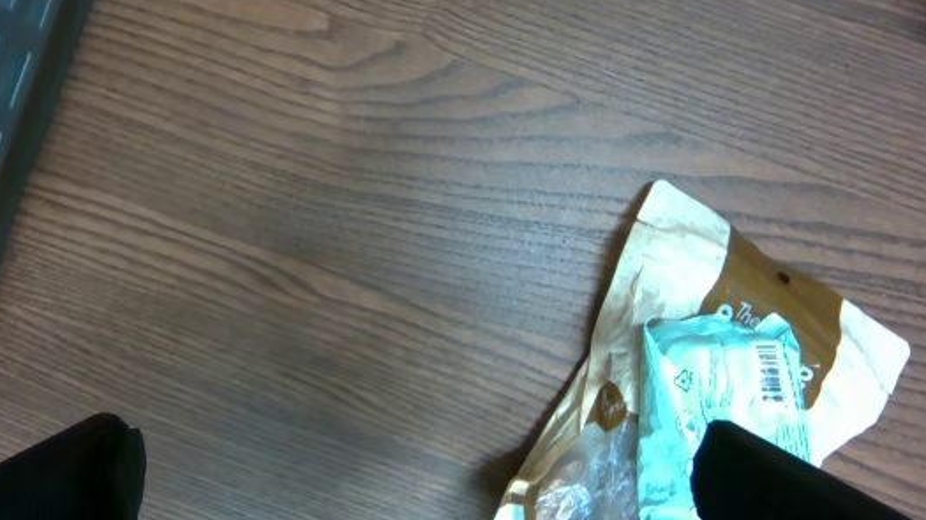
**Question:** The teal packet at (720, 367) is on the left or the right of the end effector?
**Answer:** Right.

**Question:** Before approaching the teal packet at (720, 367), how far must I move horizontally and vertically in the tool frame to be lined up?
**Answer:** 13.1 cm to the right; 7.8 cm down.

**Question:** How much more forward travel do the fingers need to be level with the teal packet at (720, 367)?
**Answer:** 12.1 cm.

